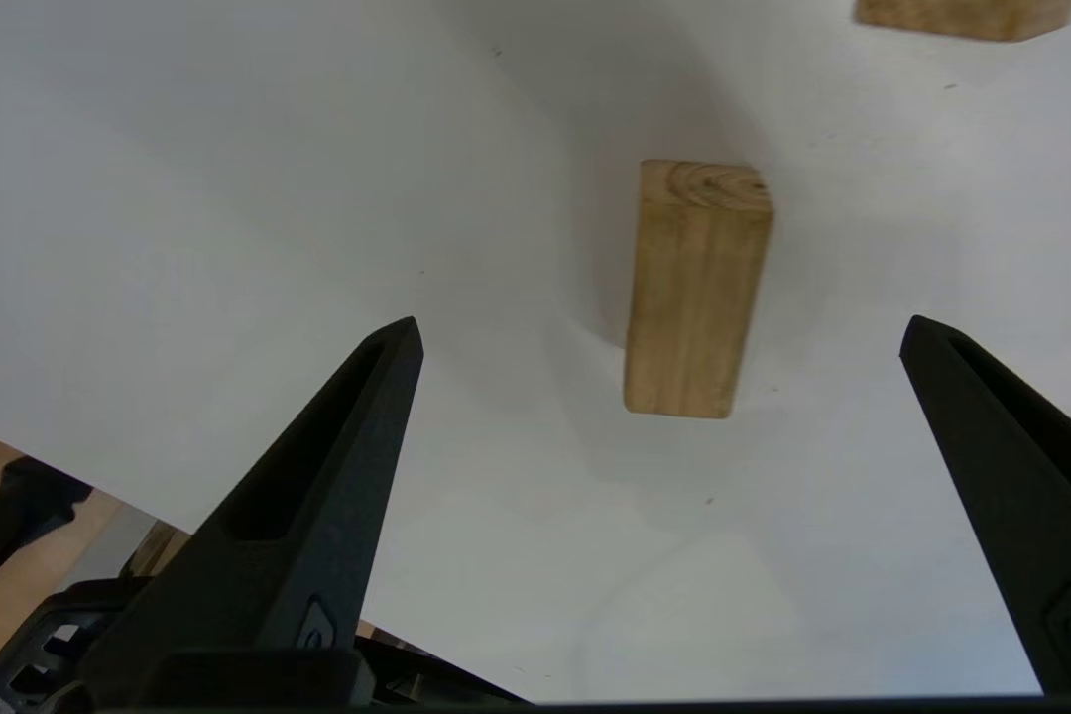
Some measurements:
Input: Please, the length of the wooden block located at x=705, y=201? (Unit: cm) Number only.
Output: 6.4
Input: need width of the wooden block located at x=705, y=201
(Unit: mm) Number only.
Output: 28
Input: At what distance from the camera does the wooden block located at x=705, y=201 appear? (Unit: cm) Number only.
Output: 14.1
